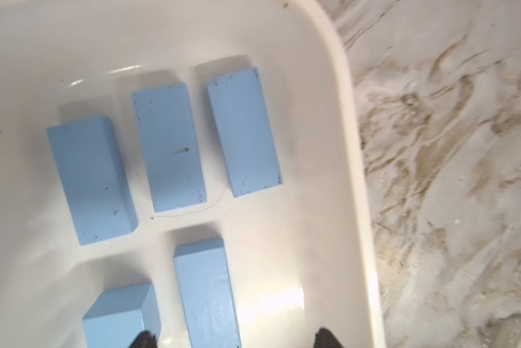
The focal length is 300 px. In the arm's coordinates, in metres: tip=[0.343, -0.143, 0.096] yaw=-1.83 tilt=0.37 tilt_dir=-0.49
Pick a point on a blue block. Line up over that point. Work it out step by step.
Blue block: pixel (236, 98)
Where the gripper would land: (225, 253)
Error right in the image ≈ 0.007 m
Error up in the image ≈ 0.078 m
Image right, in the arm's axes = (cos(yaw), sin(yaw)) = (cos(-1.83), sin(-1.83)) = (-0.256, -0.967)
Image up, in the arm's axes = (-sin(yaw), cos(yaw)) = (0.967, -0.256)
Move = error right · image right + error up · image up = 0.007 · (-0.256, -0.967) + 0.078 · (0.967, -0.256) = (0.074, -0.027) m
Target = tip + move = (0.343, -0.143) + (0.074, -0.027) = (0.417, -0.170) m
Distance to move = √(0.074² + (-0.027)²) = 0.079 m
Lined up before the move (within 0.02 m)? 0.079 ≥ 0.02, so no
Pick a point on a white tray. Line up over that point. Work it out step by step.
White tray: pixel (39, 55)
Where the gripper would land: (225, 253)
Error right in the image ≈ -0.079 m
Error up in the image ≈ 0.093 m
Image right, in the arm's axes = (cos(yaw), sin(yaw)) = (cos(-1.83), sin(-1.83)) = (-0.256, -0.967)
Image up, in the arm's axes = (-sin(yaw), cos(yaw)) = (0.967, -0.256)
Move = error right · image right + error up · image up = -0.079 · (-0.256, -0.967) + 0.093 · (0.967, -0.256) = (0.110, 0.053) m
Target = tip + move = (0.343, -0.143) + (0.110, 0.053) = (0.453, -0.090) m
Distance to move = √(0.110² + 0.053²) = 0.122 m
Lined up before the move (within 0.02 m)? 0.122 ≥ 0.02, so no
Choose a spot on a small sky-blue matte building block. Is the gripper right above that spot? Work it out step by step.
Small sky-blue matte building block: pixel (162, 105)
Where the gripper would land: (225, 253)
Error right in the image ≈ -0.031 m
Error up in the image ≈ 0.075 m
Image right, in the arm's axes = (cos(yaw), sin(yaw)) = (cos(-1.83), sin(-1.83)) = (-0.256, -0.967)
Image up, in the arm's axes = (-sin(yaw), cos(yaw)) = (0.967, -0.256)
Move = error right · image right + error up · image up = -0.031 · (-0.256, -0.967) + 0.075 · (0.967, -0.256) = (0.080, 0.011) m
Target = tip + move = (0.343, -0.143) + (0.080, 0.011) = (0.423, -0.132) m
Distance to move = √(0.080² + 0.011²) = 0.081 m
Lined up (within 0.02 m)? 0.081 ≥ 0.02, so no
